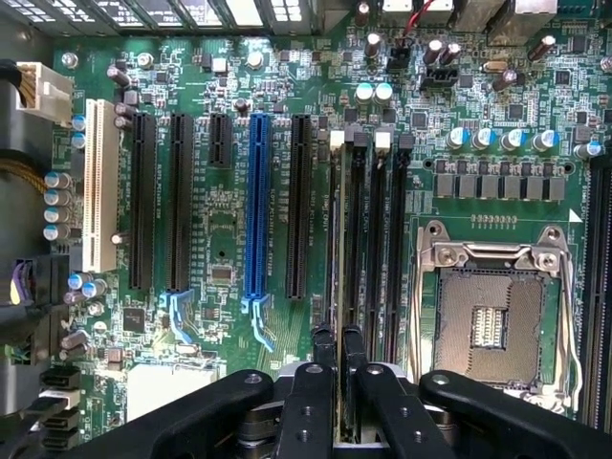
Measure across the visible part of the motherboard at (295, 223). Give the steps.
Physical size ≈ 27.2 cm
Edge pixels: (48, 236), (588, 209)
Size in pixels = √((588 - 48)² + (236 - 209)²) = 541 px
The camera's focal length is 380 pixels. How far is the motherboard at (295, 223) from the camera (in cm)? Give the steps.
Distance from the camera = focal length × physical size / size in pixels = 380 × 27.2 / 541 = 19.1 cm
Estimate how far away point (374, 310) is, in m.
0.187
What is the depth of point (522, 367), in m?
0.183
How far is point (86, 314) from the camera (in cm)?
20.3
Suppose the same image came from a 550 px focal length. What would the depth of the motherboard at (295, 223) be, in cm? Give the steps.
Distance from the camera = focal length × physical size / size in pixels = 550 × 27.2 / 541 = 27.7 cm
